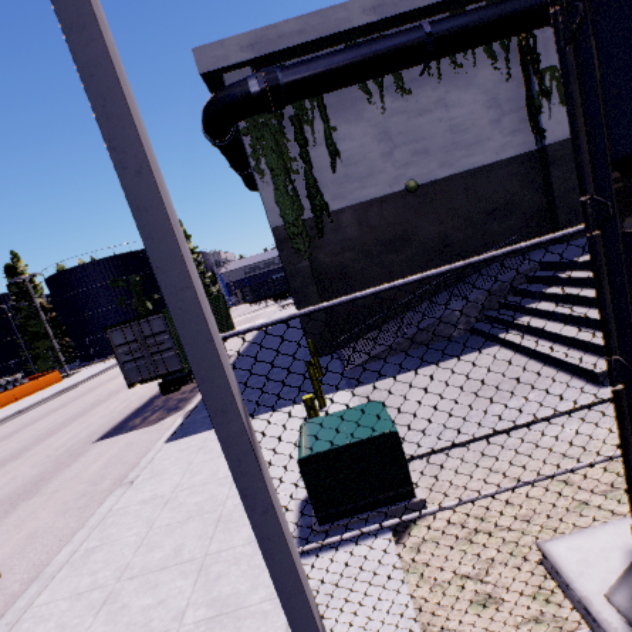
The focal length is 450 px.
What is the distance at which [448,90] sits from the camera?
16632 mm

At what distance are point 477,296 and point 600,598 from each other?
12722mm

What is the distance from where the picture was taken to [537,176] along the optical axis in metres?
16.9

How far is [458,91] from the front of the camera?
1664 cm

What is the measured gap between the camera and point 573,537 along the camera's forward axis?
223 cm

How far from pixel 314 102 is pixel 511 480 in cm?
1468

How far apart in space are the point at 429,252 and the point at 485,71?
6.27 meters

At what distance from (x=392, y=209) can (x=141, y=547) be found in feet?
45.2

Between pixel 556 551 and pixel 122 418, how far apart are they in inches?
740

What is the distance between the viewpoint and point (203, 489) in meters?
8.13

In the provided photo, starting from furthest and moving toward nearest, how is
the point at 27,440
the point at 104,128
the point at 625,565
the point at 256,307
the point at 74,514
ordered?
the point at 256,307 > the point at 27,440 > the point at 74,514 > the point at 104,128 > the point at 625,565

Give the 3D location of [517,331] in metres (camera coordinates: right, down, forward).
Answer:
(5.22, 0.45, 11.50)

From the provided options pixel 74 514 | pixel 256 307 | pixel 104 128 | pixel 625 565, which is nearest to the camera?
pixel 625 565

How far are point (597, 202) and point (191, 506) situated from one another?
24.9 feet

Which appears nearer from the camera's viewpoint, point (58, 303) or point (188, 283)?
point (188, 283)

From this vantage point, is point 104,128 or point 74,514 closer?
point 104,128

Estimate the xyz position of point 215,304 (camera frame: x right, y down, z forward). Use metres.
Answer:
(-5.38, -0.45, 25.06)

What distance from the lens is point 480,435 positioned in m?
7.02

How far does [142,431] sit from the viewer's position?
15210 millimetres

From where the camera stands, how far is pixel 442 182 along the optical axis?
16911 mm

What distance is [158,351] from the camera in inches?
669

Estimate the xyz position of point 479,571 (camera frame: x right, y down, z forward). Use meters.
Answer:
(1.66, 2.61, 4.26)

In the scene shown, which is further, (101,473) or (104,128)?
(101,473)
